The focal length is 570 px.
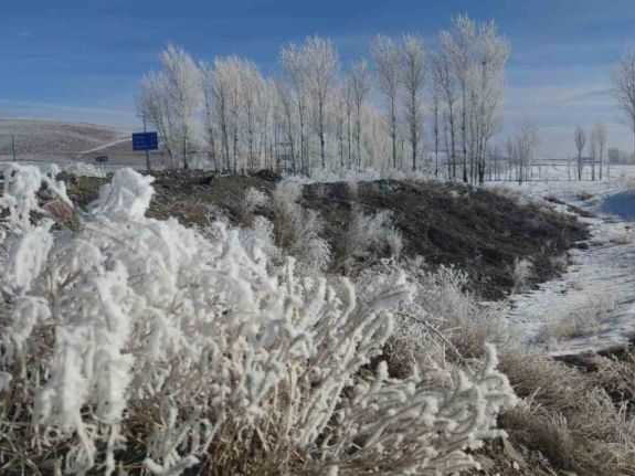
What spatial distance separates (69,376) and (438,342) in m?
2.31

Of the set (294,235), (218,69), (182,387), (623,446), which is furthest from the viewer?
(218,69)

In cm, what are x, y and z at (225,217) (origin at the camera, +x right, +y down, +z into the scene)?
(-154, -35, 961)

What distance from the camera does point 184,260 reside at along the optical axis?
1.29 m

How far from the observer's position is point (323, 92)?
129 feet

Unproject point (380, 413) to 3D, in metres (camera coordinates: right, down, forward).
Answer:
(0.16, 0.45, 1.45)

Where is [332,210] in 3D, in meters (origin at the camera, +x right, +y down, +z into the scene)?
(0.36, -0.64, 13.14)

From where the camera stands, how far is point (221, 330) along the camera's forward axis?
1.32 meters

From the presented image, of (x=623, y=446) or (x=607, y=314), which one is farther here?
(x=607, y=314)

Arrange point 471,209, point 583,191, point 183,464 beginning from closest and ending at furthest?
1. point 183,464
2. point 471,209
3. point 583,191

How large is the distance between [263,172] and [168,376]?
15164 mm

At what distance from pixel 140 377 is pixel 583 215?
22.8 metres

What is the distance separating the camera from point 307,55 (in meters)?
38.5

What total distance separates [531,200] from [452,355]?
2064 centimetres

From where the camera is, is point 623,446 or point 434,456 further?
point 623,446

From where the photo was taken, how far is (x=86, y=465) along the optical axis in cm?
124

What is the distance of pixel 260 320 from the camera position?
51.6 inches

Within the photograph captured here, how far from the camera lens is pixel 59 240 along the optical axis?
1.50m

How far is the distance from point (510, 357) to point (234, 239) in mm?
2311

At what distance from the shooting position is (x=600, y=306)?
7448 mm

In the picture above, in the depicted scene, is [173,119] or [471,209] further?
[173,119]

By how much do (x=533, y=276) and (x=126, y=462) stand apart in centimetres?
1036

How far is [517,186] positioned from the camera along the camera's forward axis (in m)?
42.4
